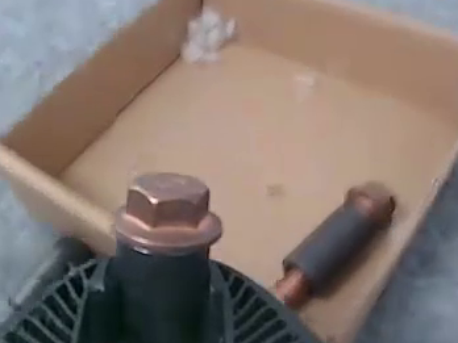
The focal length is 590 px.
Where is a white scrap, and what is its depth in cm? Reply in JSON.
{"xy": [209, 29], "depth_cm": 31.9}
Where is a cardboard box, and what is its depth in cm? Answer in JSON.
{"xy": [332, 93], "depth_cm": 29.4}
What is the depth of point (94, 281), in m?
0.110
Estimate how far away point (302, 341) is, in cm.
9.5
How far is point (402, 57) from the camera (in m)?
0.270
